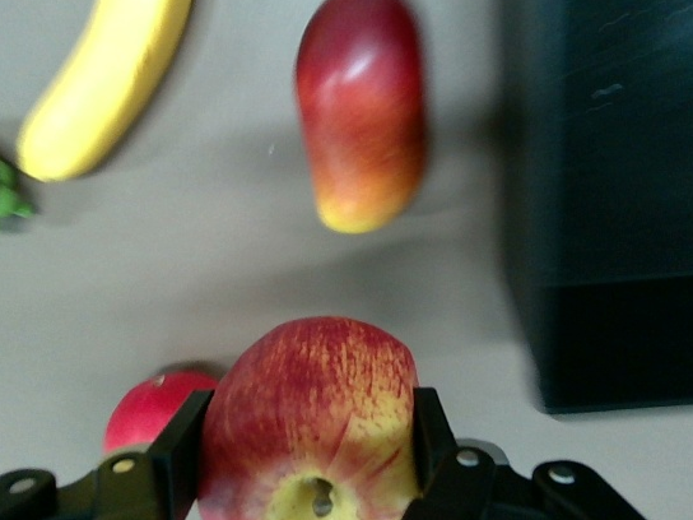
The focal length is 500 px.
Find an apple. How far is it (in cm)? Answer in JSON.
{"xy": [308, 422], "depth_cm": 12.9}
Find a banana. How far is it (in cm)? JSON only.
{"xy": [110, 74], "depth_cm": 23.6}
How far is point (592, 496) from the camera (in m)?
0.10
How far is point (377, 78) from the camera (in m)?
0.21
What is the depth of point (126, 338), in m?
0.33
